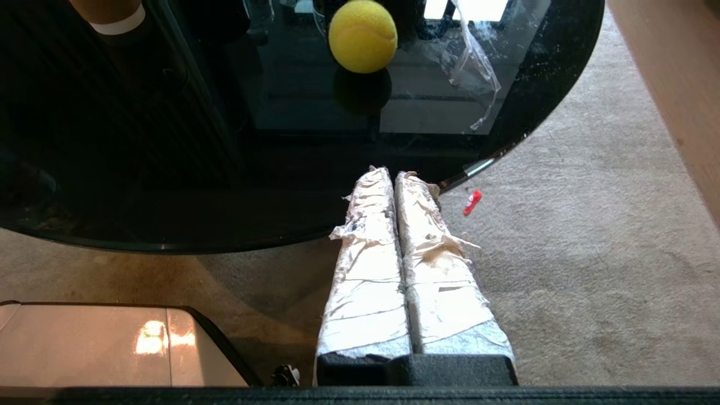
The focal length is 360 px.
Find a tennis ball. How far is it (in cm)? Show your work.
Pixel: (363, 36)
Edge pixels: (328, 37), (397, 37)
Apparent size = 397 − 328 = 69 px
Actual size ≈ 6.5 cm
Distance = focal length × actual size / apparent size = 360 × 6.5 / 69 = 33.9 cm
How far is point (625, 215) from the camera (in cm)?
77.5
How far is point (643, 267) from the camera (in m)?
0.72
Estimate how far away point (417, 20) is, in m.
0.41
